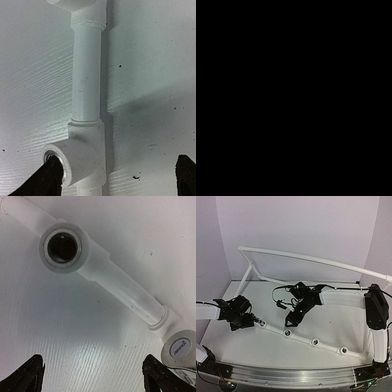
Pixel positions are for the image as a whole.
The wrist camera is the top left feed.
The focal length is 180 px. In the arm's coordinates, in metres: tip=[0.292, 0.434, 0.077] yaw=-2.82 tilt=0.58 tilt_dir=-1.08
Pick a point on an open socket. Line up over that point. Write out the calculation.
Open socket: at (77, 160)
Spot straight below the gripper: (130, 135)
Error right in the image ~ -0.037 m
Error up in the image ~ -0.011 m
Image right, in the arm's axes = (cos(yaw), sin(yaw)) = (cos(-2.82), sin(-2.82)) = (-0.949, -0.316)
Image up, in the arm's axes = (-sin(yaw), cos(yaw)) = (0.316, -0.949)
Move = error right * image right + error up * image up = -0.037 * (-0.949, -0.316) + (-0.011) * (0.316, -0.949) = (0.032, 0.022) m
Target = tip + move = (0.292, 0.434) + (0.032, 0.022) = (0.324, 0.456) m
Distance to move = sqrt(0.032**2 + 0.022**2) = 0.039 m
Lined up before the move (within 0.02 m)? 0.039 >= 0.02, so no
